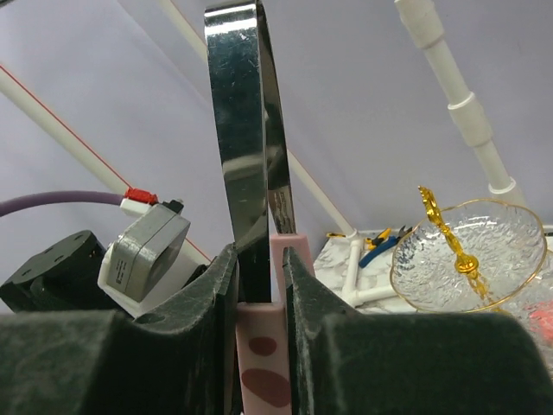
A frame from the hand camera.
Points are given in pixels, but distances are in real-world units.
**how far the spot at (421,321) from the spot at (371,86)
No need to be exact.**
Somewhere around 63 centimetres.

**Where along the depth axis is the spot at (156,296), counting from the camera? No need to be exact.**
The depth is 20 centimetres.

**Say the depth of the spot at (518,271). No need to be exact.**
Roughly 32 centimetres.

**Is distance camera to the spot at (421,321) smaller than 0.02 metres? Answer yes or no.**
No

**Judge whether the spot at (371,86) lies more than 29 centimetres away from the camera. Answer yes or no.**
Yes

